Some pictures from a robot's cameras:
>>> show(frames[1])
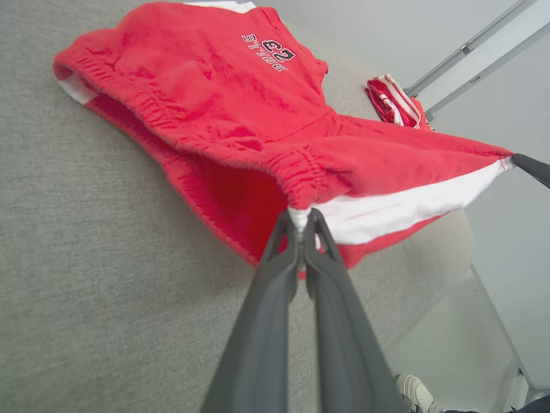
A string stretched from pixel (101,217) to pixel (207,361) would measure 104 millimeters.
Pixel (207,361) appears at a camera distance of 175 millimeters.
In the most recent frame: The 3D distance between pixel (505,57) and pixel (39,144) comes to 1241 millimeters.
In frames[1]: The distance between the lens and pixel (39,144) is 167 millimeters.
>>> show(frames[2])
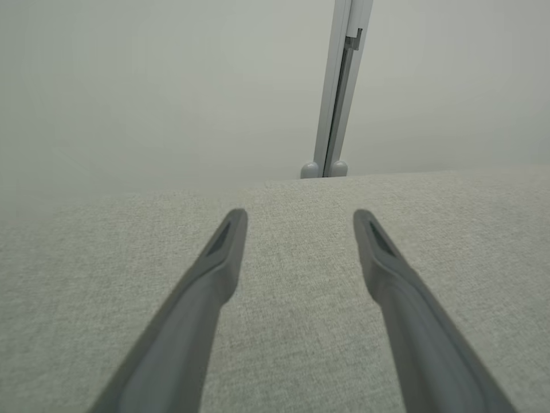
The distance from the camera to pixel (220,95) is 498 millimeters.
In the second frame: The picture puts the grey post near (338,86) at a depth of 543 millimeters.
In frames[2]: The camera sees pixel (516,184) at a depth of 317 millimeters.
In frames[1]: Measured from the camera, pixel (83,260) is 159 millimeters away.
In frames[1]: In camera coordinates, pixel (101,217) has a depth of 171 millimeters.
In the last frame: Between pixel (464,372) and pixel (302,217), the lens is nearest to pixel (464,372).
